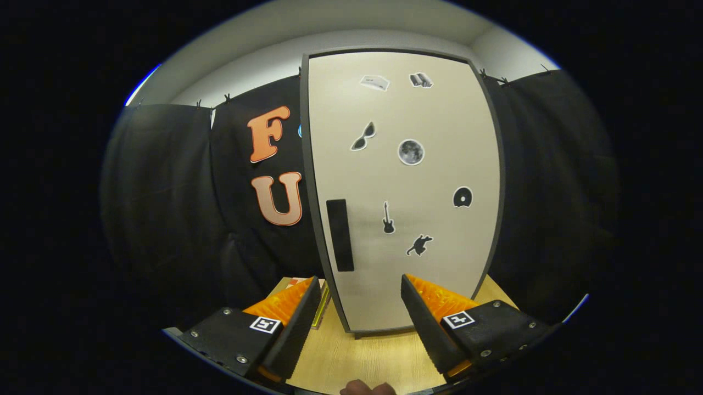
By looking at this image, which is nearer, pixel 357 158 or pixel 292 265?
pixel 357 158

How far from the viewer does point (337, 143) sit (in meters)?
0.25

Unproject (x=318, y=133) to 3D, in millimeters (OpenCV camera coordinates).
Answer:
(-57, -125, 251)

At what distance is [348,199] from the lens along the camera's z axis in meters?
0.28

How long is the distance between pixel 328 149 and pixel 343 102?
0.298ft

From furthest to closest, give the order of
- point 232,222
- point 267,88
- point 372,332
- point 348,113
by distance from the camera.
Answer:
point 232,222 → point 267,88 → point 372,332 → point 348,113

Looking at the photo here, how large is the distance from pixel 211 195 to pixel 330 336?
0.95 metres

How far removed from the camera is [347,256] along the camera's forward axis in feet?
0.98

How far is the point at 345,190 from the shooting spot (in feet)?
0.90

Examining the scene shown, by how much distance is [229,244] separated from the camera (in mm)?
793

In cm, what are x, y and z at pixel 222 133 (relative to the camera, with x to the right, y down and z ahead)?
(-75.9, -46.2, 72.7)

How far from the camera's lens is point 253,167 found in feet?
2.49

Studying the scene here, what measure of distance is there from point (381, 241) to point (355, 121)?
0.735 feet

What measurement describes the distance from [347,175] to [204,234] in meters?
0.91

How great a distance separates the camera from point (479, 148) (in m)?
0.23

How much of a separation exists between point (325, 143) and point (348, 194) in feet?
0.32

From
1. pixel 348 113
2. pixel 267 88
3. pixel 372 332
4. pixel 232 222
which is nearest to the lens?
pixel 348 113

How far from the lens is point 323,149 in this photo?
25.8 cm

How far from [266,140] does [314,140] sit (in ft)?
2.08

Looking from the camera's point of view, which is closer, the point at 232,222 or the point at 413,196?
the point at 413,196

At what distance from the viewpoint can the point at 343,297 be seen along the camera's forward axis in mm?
341

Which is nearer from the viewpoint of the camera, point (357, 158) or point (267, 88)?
point (357, 158)

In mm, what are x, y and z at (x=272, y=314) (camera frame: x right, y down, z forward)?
(-52, 77, 82)
